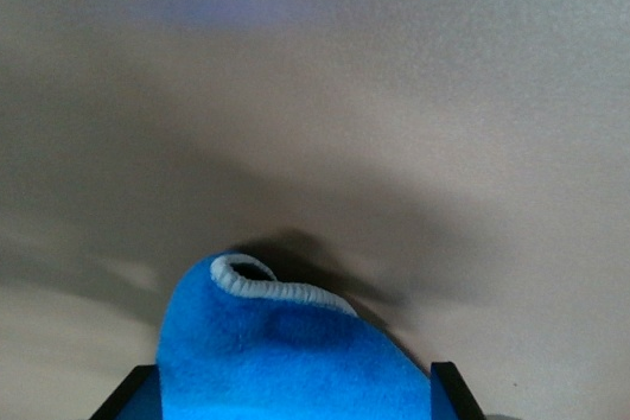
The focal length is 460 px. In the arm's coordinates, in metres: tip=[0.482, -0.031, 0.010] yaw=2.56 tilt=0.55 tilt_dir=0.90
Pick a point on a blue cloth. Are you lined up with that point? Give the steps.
Blue cloth: pixel (284, 390)
Spot straight below the gripper: (297, 369)
Offset right in the picture ~ -0.002 m
Offset up in the picture ~ 0.014 m (as if seen from straight overhead; perspective puts the point's pixel below the landing spot)
Picture right, in the arm's axes = (cos(yaw), sin(yaw)) = (cos(2.56), sin(2.56)) = (-0.836, 0.549)
Picture up, in the arm's axes = (-sin(yaw), cos(yaw)) = (-0.549, -0.836)
Move = offset right * picture right + offset up * picture up = -0.002 * (-0.836, 0.549) + 0.014 * (-0.549, -0.836) = (-0.006, -0.013) m
Goal = tip + move = (0.482, -0.031) + (-0.006, -0.013) = (0.476, -0.044) m
Length of the move = sqrt((-0.006)**2 + (-0.013)**2) = 0.014 m
Lined up (within 0.02 m)? 0.014 < 0.02, so yes
